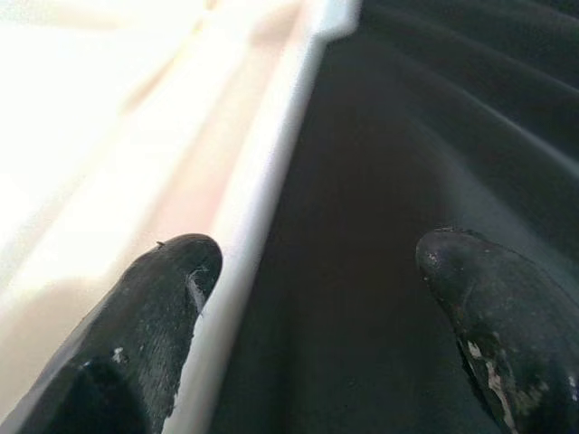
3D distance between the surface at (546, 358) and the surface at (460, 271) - 2.3 cm
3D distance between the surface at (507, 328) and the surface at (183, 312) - 6.0 cm
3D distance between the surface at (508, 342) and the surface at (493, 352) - 0.5 cm
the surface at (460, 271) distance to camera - 7.7 cm
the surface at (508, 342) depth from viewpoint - 6.1 cm
